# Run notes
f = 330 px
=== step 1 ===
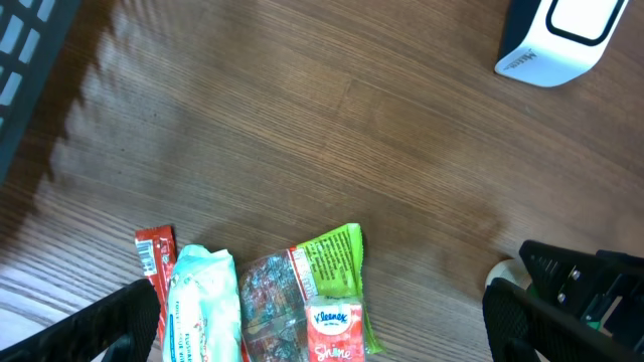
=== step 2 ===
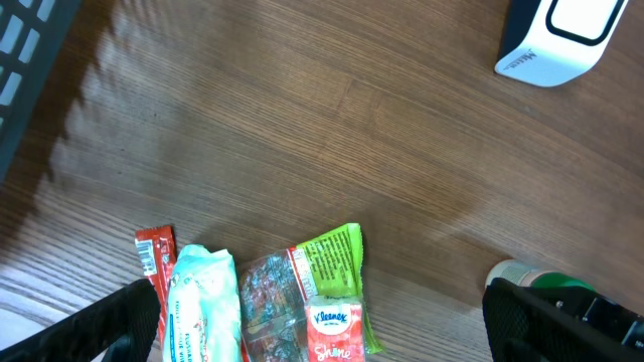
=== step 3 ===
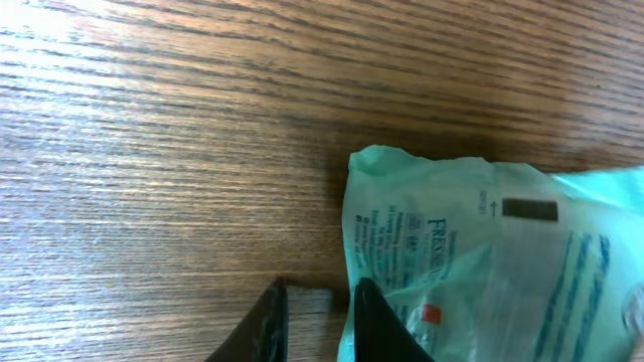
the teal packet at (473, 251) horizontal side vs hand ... right
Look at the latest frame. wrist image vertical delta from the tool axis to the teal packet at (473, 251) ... 1.5 centimeters up
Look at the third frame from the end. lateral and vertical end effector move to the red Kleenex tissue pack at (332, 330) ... 0.9 centimeters to the right, then 16.9 centimeters down
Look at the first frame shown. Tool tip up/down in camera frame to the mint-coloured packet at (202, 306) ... down
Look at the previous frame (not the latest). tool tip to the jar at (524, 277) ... 33.2 centimeters
